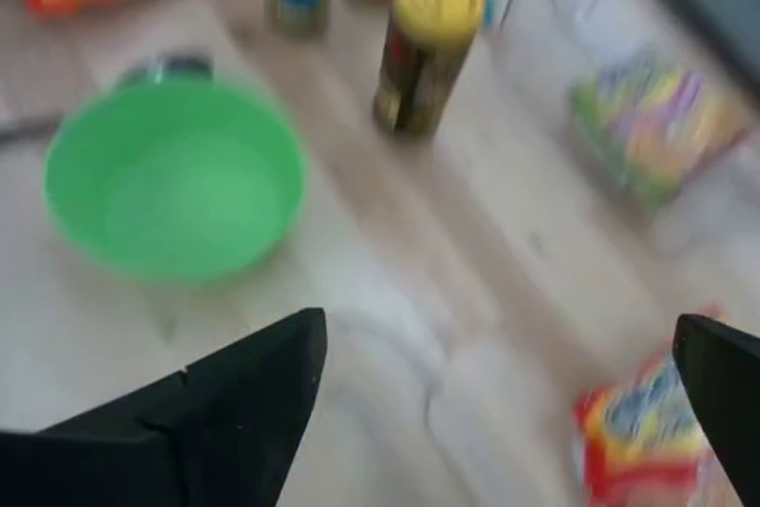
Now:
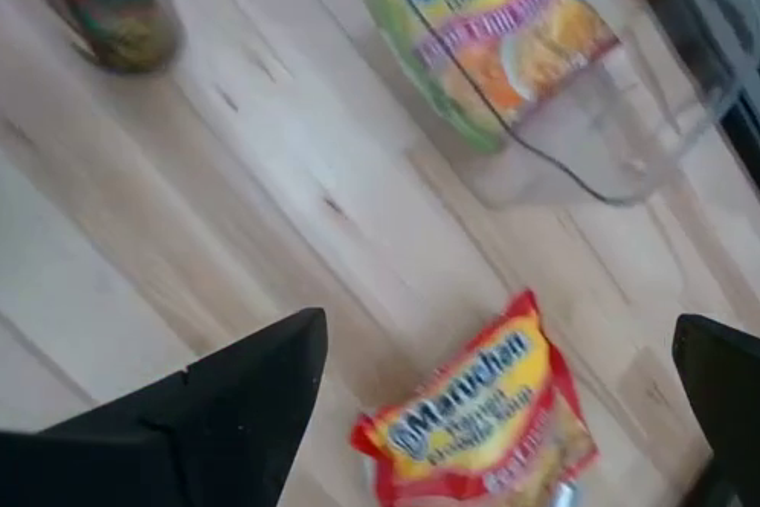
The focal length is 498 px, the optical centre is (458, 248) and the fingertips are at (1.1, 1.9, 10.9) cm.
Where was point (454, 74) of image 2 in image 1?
[632, 146]
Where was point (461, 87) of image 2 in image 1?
[638, 156]
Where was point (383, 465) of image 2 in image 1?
[595, 449]
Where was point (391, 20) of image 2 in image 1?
[587, 110]
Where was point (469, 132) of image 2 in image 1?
[642, 191]
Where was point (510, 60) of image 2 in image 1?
[674, 138]
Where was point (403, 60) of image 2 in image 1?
[592, 140]
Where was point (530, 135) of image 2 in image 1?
[686, 200]
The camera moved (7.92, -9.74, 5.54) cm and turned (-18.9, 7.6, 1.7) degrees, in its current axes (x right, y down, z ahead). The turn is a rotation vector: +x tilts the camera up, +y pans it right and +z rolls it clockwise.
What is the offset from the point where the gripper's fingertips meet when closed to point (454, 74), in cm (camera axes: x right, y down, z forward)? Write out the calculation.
In image 1: (632, 146)
Lens distortion: small
Without the rotation = (632, 146) rotated by (18.9, -7.6, -1.7) degrees = (572, -42)
Shift in x = 572 - 454 = 118 px
Pixels from centre = 572 - 458 = 114 px
Depth = (focal length × move right - pixels from centre × move ahead) / shift = (498 × 7.92 - 114 × 5.54) / 118 = (3944.16 - 631.56) / 118 = 3312.6 / 118 = 28.1 cm
Right of the camera = (x - centre x) × depth / focal length = (454 - 458) × 28.1 / 498 = -0.2 cm
Down from the camera = (y - centre y) × depth / focal length = (74 - 248) × 28.1 / 498 = -9.8 cm
From the fingertips = (right, down, depth) - fingertips = (-0.2, -9.8, 28.1) - (1.1, 1.9, 10.9) = (-1.3, -11.7, 17.2) cm
Between the fingers? no
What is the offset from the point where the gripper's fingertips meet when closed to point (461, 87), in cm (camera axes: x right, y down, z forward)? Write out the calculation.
In image 1: (638, 156)
Lens distortion: small
Without the rotation = (638, 156) rotated by (18.9, -7.6, -1.7) degrees = (578, -29)
Shift in x = 578 - 461 = 117 px
Pixels from centre = 578 - 458 = 120 px
Depth = (focal length × move right - pixels from centre × move ahead) / shift = (498 × 7.92 - 120 × 5.54) / 117 = (3944.16 - 664.8) / 117 = 3279.36 / 117 = 28.0 cm
Right of the camera = (x - centre x) × depth / focal length = (461 - 458) × 28.0 / 498 = 0.2 cm
Down from the camera = (y - centre y) × depth / focal length = (87 - 248) × 28.0 / 498 = -9.1 cm
From the fingertips = (right, down, depth) - fingertips = (0.2, -9.1, 28.0) - (1.1, 1.9, 10.9) = (-0.9, -11.0, 17.1) cm
Between the fingers? no
